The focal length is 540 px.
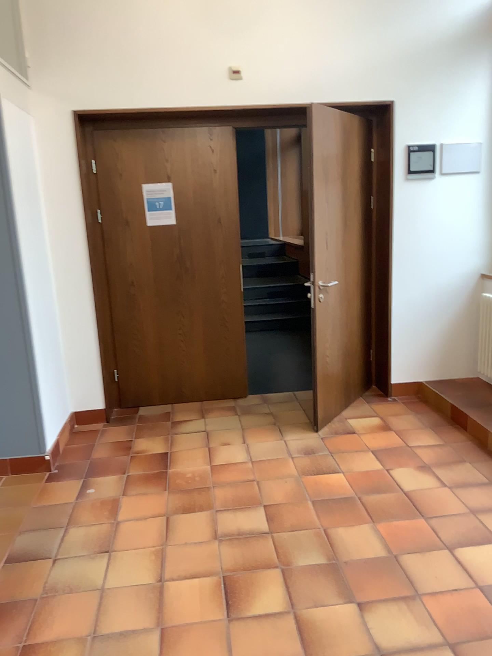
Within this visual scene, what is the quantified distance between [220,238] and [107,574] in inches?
99.7

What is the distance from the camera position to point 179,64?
3.63 m

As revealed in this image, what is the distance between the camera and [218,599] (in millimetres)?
2137

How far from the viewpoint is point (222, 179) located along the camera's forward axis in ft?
13.3

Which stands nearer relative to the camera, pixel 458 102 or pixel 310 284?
pixel 310 284

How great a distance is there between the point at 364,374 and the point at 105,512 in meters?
2.39

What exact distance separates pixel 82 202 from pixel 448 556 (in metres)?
3.03

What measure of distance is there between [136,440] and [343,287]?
6.10 ft

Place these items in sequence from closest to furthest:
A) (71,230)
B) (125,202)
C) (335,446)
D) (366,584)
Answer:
1. (366,584)
2. (335,446)
3. (71,230)
4. (125,202)

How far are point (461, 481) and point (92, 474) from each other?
2.09 metres

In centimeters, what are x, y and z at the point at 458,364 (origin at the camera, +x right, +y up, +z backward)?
(169, -34, -429)

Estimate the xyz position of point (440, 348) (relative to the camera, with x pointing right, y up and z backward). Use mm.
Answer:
(1539, -218, -4266)

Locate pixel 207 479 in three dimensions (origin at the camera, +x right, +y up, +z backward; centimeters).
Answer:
(-21, -91, -310)

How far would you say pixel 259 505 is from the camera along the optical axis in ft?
9.21

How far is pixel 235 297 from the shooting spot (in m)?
4.26

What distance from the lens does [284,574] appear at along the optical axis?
227cm

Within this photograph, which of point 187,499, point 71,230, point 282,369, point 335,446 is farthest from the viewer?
point 282,369

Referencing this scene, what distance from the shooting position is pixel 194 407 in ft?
13.9

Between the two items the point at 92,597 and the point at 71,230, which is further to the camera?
the point at 71,230

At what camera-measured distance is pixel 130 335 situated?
13.9 ft

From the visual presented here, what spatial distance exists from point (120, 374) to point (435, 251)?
103 inches

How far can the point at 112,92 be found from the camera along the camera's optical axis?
3.62m

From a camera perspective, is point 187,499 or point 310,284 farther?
point 310,284
